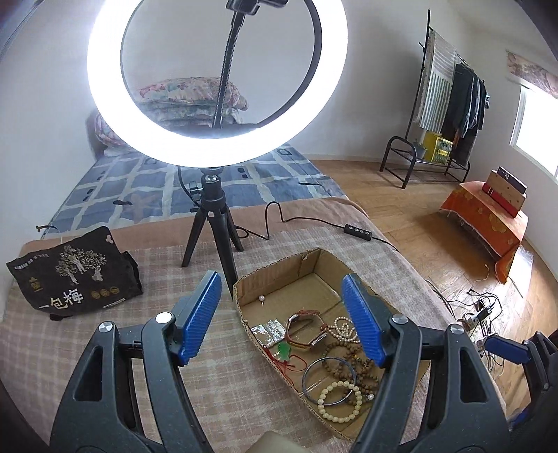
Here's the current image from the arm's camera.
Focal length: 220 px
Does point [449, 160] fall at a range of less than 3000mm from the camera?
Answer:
yes
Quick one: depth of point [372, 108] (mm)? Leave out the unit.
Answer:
1623
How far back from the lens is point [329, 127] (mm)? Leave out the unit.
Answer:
1643
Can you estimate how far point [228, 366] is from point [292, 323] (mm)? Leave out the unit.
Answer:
111
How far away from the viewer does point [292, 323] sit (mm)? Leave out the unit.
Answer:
286
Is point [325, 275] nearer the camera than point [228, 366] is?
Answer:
no
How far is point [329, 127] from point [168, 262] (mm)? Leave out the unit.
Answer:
1665
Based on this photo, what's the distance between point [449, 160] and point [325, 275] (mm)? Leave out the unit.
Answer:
2330
